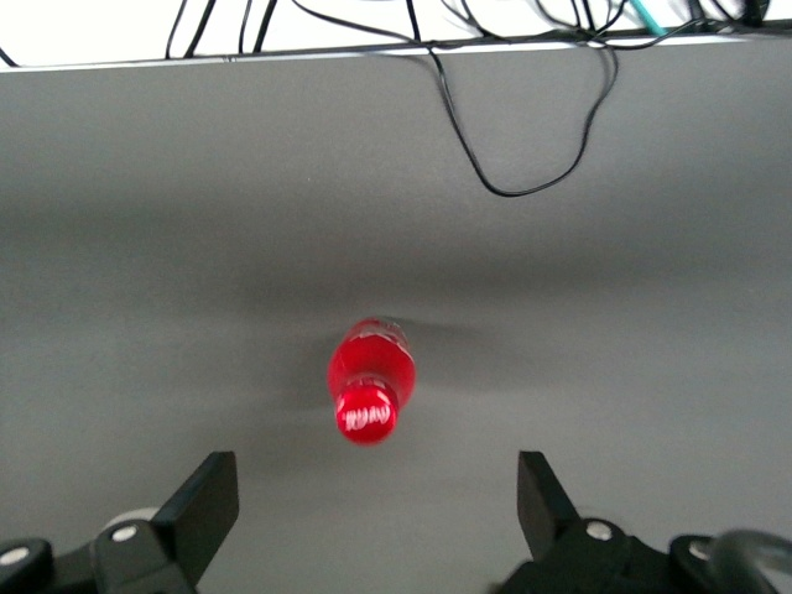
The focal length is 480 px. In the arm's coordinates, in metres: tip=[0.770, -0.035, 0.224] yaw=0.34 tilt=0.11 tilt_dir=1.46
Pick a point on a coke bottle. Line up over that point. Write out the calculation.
Coke bottle: at (369, 376)
Going straight down, the gripper lands at: (374, 414)
Error right in the picture: about -0.002 m
Error up in the picture: about 0.012 m
Picture right, in the arm's axes = (cos(yaw), sin(yaw)) = (cos(0.34), sin(0.34)) = (0.943, 0.333)
Picture up, in the arm's axes = (-sin(yaw), cos(yaw)) = (-0.333, 0.943)
Move = error right * picture right + error up * picture up = -0.002 * (0.943, 0.333) + 0.012 * (-0.333, 0.943) = (-0.006, 0.011) m
Target = tip + move = (0.770, -0.035) + (-0.006, 0.011) = (0.764, -0.024) m
Distance to move = sqrt((-0.006)^2 + 0.011^2) = 0.013 m
Lined up before the move (within 0.02 m)? 0.013 < 0.02, so yes
